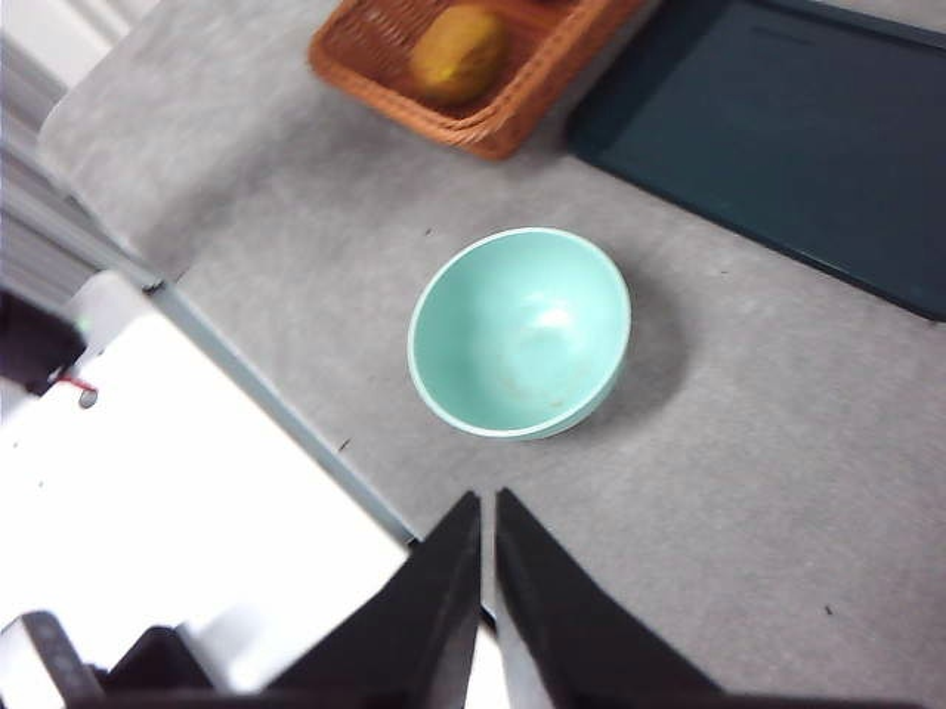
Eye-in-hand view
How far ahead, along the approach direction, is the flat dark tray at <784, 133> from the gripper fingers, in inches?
12.3 inches forward.
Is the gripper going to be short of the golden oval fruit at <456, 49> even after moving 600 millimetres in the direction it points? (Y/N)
N
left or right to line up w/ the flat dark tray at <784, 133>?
right
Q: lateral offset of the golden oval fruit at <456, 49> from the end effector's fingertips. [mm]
Roughly 19 millimetres left.
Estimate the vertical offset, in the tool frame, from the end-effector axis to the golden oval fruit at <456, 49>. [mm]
It's 100 millimetres up in the gripper's frame.
